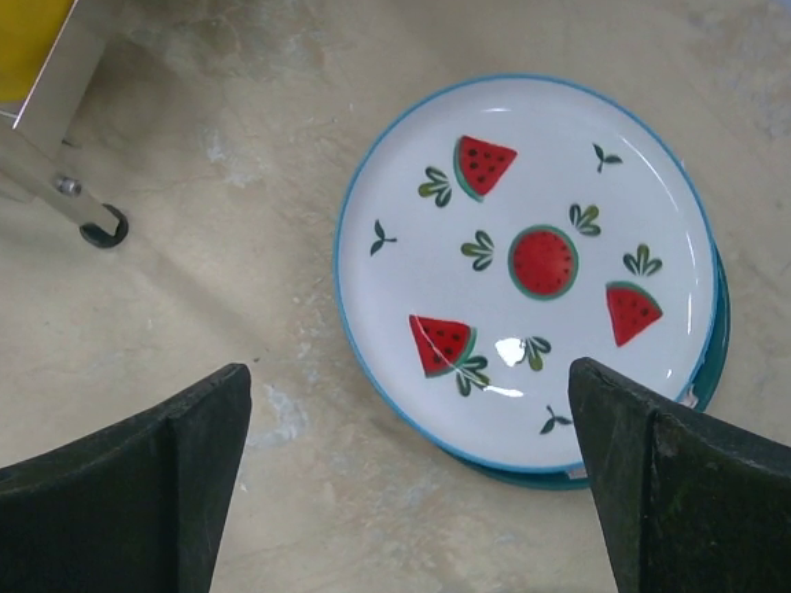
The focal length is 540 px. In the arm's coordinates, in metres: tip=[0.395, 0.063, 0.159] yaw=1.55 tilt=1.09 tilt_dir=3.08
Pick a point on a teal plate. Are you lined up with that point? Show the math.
Teal plate: pixel (707, 378)
Where the gripper would land, going straight down: (387, 387)
Offset right in the picture ≈ 0.171 m
Offset up in the picture ≈ 0.006 m
Picture right, in the arm's axes = (cos(yaw), sin(yaw)) = (cos(1.55), sin(1.55)) = (0.021, 1.000)
Picture up, in the arm's axes = (-sin(yaw), cos(yaw)) = (-1.000, 0.021)
Move = offset right * picture right + offset up * picture up = 0.171 * (0.021, 1.000) + 0.006 * (-1.000, 0.021) = (-0.002, 0.171) m
Goal = tip + move = (0.395, 0.063) + (-0.002, 0.171) = (0.393, 0.234) m
Length of the move = sqrt((-0.002)^2 + 0.171^2) = 0.171 m
Lined up (within 0.02 m)? 0.171 >= 0.02, so no
